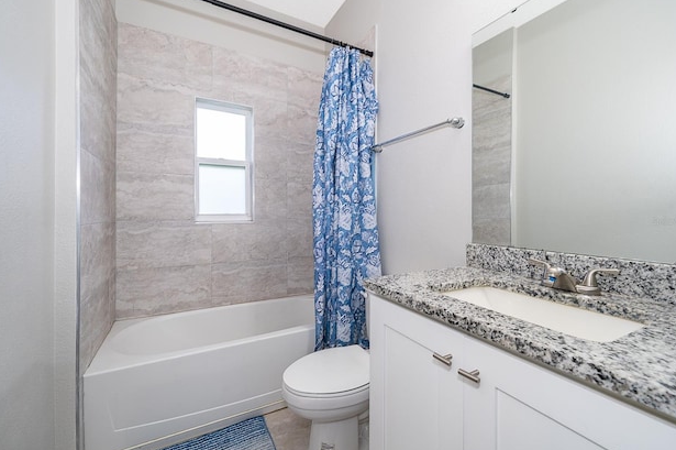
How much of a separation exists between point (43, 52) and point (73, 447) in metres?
1.59

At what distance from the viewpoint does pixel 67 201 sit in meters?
1.18

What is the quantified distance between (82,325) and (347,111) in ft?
5.69

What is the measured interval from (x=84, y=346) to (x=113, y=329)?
56cm

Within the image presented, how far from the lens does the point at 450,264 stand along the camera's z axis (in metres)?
1.31

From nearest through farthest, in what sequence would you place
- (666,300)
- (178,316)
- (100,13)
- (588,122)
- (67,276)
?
(666,300), (588,122), (67,276), (100,13), (178,316)

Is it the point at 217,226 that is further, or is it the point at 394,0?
the point at 217,226

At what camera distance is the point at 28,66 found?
938mm

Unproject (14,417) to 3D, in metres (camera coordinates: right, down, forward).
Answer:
(-0.98, 0.58, 0.87)

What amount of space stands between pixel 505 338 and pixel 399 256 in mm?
1086

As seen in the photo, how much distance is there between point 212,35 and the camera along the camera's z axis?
2157mm

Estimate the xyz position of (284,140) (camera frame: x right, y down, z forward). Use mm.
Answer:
(-468, -739, 2436)

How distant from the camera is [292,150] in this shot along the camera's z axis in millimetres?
2474

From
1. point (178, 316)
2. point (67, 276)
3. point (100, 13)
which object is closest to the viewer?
point (67, 276)

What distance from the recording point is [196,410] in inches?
59.2

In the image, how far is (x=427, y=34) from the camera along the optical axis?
4.63 ft

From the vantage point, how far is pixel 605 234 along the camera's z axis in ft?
2.73

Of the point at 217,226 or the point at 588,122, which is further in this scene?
the point at 217,226

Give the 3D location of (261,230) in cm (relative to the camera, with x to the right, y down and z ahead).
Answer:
(-65, 4, 236)

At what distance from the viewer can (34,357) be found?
39.3 inches

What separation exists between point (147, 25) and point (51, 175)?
1478mm

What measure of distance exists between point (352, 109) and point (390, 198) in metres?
0.61

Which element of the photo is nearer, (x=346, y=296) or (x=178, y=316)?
(x=346, y=296)
